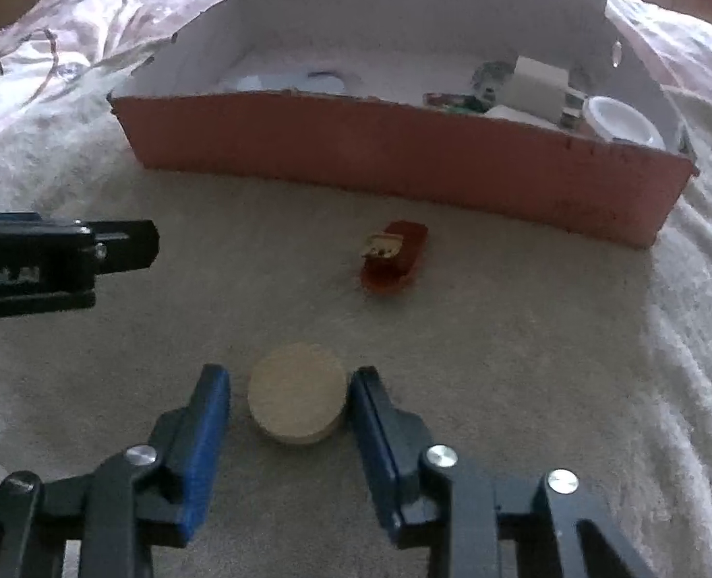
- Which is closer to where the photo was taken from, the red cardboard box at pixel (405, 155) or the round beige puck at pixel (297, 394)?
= round beige puck
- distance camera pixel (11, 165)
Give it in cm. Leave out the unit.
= 20.3
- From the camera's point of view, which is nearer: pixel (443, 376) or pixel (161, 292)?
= pixel (443, 376)
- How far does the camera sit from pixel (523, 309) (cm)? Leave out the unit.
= 14.4
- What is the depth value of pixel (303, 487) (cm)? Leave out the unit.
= 11.2
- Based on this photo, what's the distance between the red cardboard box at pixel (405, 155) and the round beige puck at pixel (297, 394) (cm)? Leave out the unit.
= 9.9
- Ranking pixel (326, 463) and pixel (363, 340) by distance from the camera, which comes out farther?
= pixel (363, 340)
